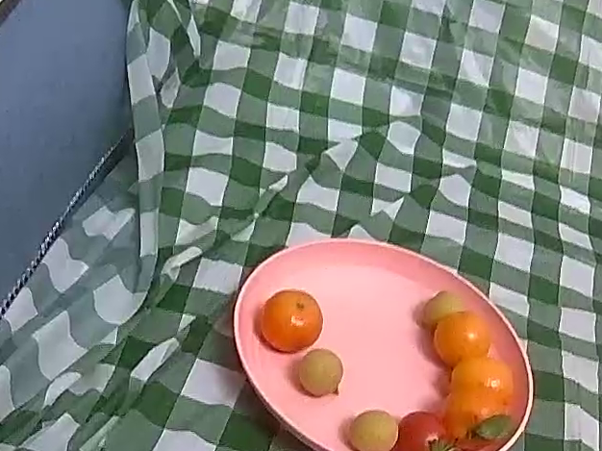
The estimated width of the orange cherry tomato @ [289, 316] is 39 millimeters.
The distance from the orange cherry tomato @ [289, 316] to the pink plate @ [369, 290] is 89 millimeters.
